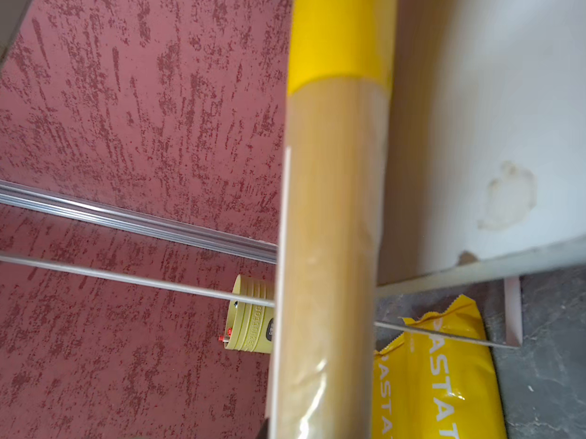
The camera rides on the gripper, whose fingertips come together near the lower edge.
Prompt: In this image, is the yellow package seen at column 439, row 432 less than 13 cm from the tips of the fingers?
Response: Nope

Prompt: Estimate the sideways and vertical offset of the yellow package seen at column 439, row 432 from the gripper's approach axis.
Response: Right: 9.7 cm, down: 12.6 cm

